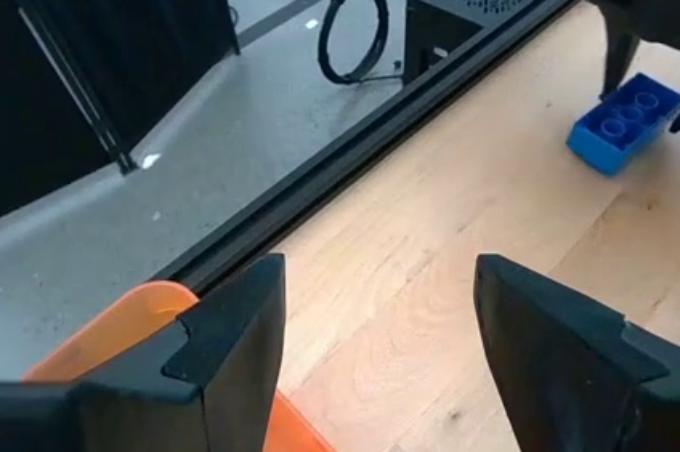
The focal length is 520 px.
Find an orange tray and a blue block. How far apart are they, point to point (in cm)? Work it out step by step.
Orange tray: at (157, 300), depth ≈ 20.4 cm
Blue block: at (618, 129), depth ≈ 28.6 cm
Gap across the image ≈ 24.0 cm
Depth gap = 28.6 − 20.4 = 8.2 cm
Total distance = √(gap across the image² + depth gap²) = √(24.0² + 8.2²) = 25.4 cm
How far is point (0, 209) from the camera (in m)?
1.30
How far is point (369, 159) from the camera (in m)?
0.31
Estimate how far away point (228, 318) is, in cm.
7.7
